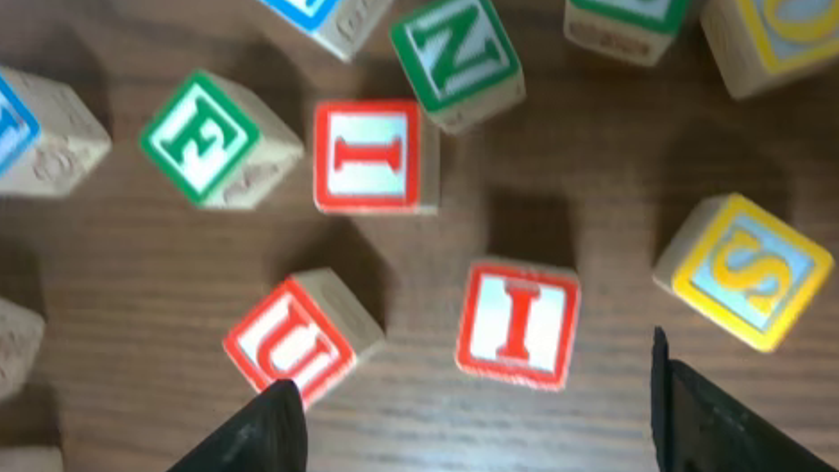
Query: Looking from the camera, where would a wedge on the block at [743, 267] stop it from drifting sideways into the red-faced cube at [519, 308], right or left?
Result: Left.
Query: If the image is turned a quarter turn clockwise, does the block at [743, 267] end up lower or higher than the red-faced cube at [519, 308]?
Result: Lower.
